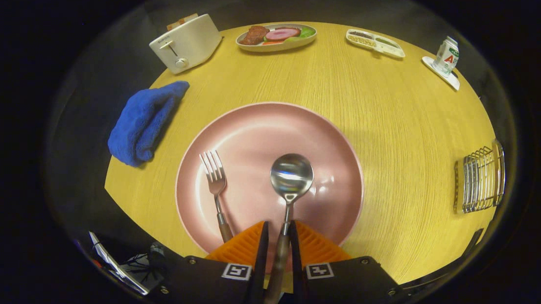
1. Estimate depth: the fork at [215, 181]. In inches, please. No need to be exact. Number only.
7
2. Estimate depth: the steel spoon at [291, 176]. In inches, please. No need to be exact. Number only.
6
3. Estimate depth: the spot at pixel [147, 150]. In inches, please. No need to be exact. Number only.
8
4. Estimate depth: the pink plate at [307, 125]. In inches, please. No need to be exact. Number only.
7
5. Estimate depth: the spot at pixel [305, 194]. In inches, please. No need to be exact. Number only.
6
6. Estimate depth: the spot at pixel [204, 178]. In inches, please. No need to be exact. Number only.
7
